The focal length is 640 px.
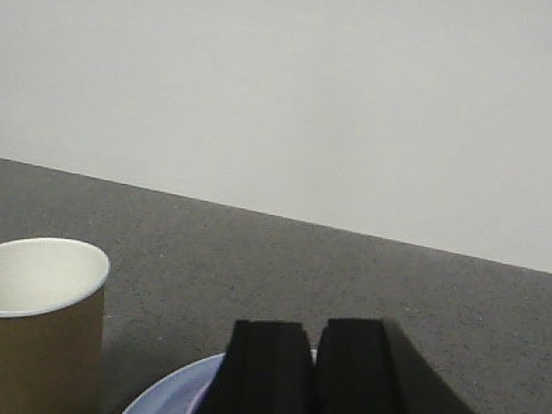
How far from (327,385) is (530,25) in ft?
1.95

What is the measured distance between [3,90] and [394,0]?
54.5 cm

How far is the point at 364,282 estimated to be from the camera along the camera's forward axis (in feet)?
2.11

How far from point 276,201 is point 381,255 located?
154 millimetres

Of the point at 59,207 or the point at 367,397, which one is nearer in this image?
the point at 367,397

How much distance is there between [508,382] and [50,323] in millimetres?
352

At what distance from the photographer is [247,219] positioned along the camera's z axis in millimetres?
773

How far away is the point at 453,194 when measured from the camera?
0.69 m

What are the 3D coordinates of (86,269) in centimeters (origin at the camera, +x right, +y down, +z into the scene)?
(-12.0, 4.0, 41.7)

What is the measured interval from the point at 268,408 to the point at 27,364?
31.4 centimetres

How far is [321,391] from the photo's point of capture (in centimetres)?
9.5

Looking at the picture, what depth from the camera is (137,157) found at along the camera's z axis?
83.8cm

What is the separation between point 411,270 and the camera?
2.191ft

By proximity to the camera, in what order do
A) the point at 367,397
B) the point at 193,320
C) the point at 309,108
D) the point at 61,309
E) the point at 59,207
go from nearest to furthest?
1. the point at 367,397
2. the point at 61,309
3. the point at 193,320
4. the point at 309,108
5. the point at 59,207

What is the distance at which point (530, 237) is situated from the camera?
67.3 cm

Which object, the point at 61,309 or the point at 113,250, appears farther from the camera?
the point at 113,250

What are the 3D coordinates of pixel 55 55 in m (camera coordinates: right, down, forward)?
(-0.278, -0.193, 0.829)

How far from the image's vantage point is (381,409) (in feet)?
0.30

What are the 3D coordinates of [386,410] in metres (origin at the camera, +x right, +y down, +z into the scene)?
(0.016, 0.029, 0.090)

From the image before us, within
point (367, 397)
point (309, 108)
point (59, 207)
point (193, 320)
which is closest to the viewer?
point (367, 397)

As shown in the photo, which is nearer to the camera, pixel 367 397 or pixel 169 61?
pixel 367 397

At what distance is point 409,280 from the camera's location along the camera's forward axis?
25.51 inches

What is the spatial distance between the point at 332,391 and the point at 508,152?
1.996ft
